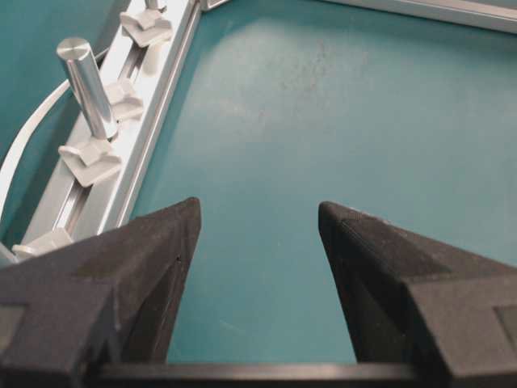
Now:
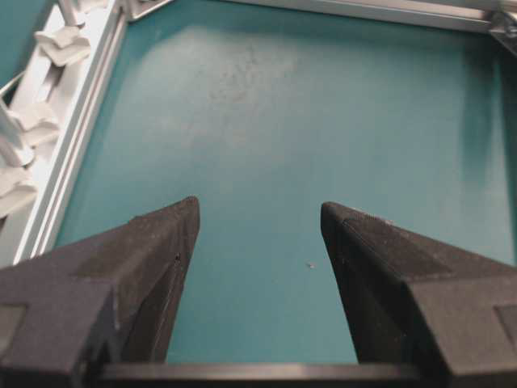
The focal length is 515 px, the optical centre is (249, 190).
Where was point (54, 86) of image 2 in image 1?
[136, 65]
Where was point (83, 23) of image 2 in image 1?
[164, 8]
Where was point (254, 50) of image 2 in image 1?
[324, 45]
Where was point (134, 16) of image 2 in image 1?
[208, 6]
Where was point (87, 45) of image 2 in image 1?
[169, 28]
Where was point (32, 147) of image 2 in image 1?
[117, 121]
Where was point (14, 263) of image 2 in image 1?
[98, 230]
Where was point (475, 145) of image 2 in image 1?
out of view
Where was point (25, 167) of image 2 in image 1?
[109, 140]
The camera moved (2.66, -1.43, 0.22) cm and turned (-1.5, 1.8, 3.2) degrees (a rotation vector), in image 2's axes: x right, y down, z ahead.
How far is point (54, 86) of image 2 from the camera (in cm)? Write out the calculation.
Same point in image 1: (136, 65)
Lens distortion: small
With the camera's turn undone = (136, 65) rotated by (1.5, -1.8, -3.2) degrees = (111, 57)
Disparity in x = 111 - 54 = 57 px
Pixels from centre = 111 - 249 = -138 px
Depth = (focal length × move right - pixels from centre × move ahead) / disparity = (515 × 2.66 - (-138) × 0.22) / 57 = (1369.9 - (-30.36)) / 57 = 1400.26 / 57 = 24.6 cm
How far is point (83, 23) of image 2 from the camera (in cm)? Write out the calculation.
Same point in image 1: (164, 8)
Lens distortion: small
With the camera's turn undone = (164, 8) rotated by (1.5, -1.8, -3.2) degrees = (136, -3)
Disparity in x = 136 - 83 = 53 px
Pixels from centre = 136 - 249 = -113 px
Depth = (focal length × move right - pixels from centre × move ahead) / disparity = (515 × 2.66 - (-113) × 0.22) / 53 = (1369.9 - (-24.86)) / 53 = 1394.76 / 53 = 26.3 cm
